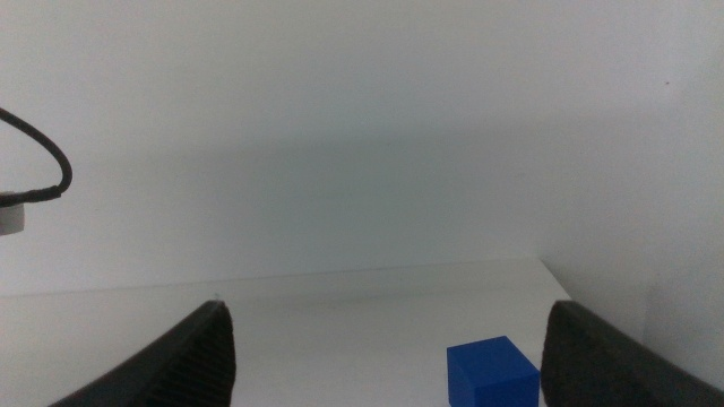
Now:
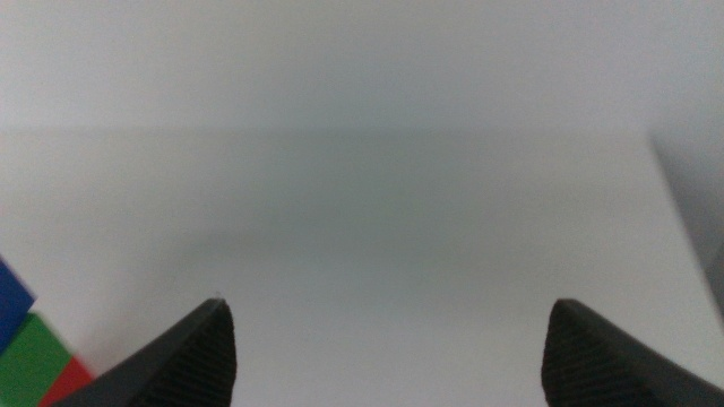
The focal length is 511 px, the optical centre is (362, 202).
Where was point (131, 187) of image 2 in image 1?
[70, 307]
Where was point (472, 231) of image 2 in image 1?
[399, 315]
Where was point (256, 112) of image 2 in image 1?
[198, 238]
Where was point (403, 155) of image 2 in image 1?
[334, 266]
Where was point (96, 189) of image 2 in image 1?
[34, 311]
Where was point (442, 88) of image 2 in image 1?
[364, 204]
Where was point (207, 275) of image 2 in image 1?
hidden
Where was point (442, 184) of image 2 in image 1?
[371, 284]
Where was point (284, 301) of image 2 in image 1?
hidden
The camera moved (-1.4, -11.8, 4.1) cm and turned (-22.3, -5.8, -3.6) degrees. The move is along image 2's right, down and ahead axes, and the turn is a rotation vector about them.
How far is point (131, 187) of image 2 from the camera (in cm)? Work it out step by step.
In image 1: (70, 307)
Lens distortion: small
With the camera's turn undone = (70, 307) rotated by (22.3, 5.8, 3.6) degrees = (135, 89)
Disparity in y = 89 - 187 = -98 px
Pixels from centre = 89 - 202 = -113 px
Depth = (focal length · move down - pixels from centre · move ahead) / disparity = (511 · (-11.8) - (-113) · 4.1) / (-98) = (-6029.8 - (-463.3)) / (-98) = -5566.5 / (-98) = 56.8 cm
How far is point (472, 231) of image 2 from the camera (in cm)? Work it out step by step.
In image 1: (399, 315)
Lens distortion: small
With the camera's turn undone = (399, 315) rotated by (22.3, 5.8, 3.6) degrees = (451, 117)
Disparity in y = 117 - 231 = -114 px
Pixels from centre = 117 - 202 = -85 px
Depth = (focal length · move down - pixels from centre · move ahead) / disparity = (511 · (-11.8) - (-85) · 4.1) / (-114) = (-6029.8 - (-348.5)) / (-114) = -5681.3 / (-114) = 49.8 cm
